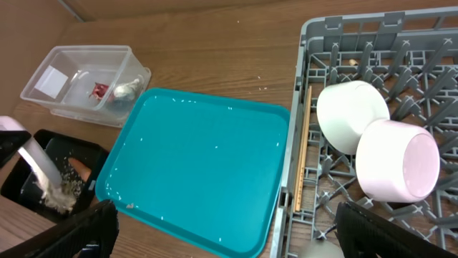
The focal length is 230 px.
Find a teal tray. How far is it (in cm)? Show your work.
Pixel: (189, 176)
Opposite edges: (177, 237), (205, 95)
Apparent size = √((205 − 177)² + (237 − 95)²) = 145 px
Actual size ≈ 30.9 cm
Depth = focal length × actual size / apparent size = 230 × 30.9 / 145 = 49.0 cm
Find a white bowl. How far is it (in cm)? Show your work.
Pixel: (351, 104)
Opposite edges: (325, 136), (373, 86)
Apparent size = √((373 − 325)² + (136 − 86)²) = 69 px
Actual size ≈ 10.6 cm
Depth = focal length × actual size / apparent size = 230 × 10.6 / 69 = 35.3 cm
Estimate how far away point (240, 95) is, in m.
0.54
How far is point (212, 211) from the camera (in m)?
0.44
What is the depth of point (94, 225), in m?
0.08
